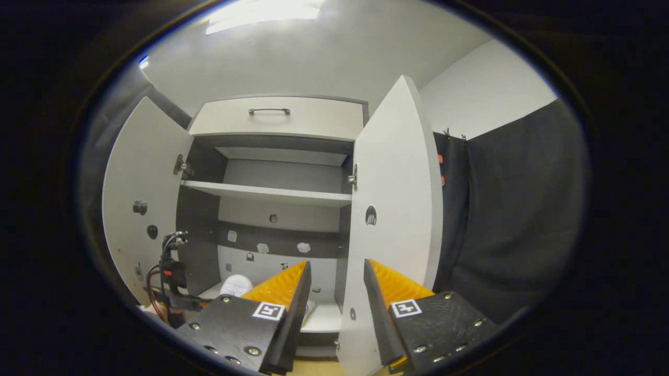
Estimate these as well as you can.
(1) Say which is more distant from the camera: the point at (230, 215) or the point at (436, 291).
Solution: the point at (436, 291)
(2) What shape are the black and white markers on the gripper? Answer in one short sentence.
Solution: The markers are square.
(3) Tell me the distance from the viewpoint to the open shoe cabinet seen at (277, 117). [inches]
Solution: 14.6in
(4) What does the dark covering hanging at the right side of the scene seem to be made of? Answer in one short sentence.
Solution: It seems to be made of fabric.
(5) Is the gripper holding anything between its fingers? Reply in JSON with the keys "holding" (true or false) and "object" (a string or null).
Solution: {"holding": false, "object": null}
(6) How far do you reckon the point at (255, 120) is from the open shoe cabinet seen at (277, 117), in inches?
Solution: 2.4in
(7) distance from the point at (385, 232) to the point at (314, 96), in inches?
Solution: 17.6in
